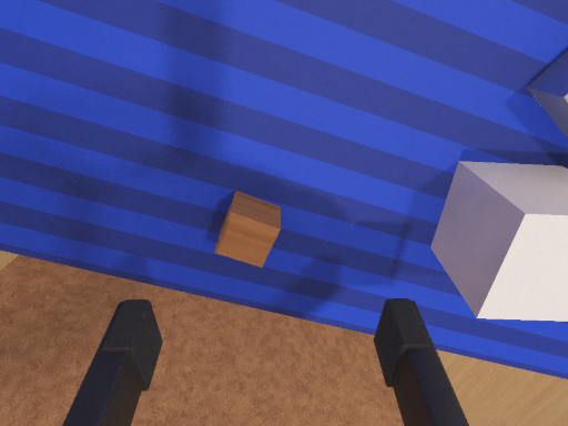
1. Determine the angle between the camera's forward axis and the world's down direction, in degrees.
approximately 30°
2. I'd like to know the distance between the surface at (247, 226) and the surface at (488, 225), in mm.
approximately 88 mm
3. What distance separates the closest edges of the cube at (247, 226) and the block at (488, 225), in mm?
approximately 73 mm
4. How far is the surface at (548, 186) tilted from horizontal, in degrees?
approximately 90°
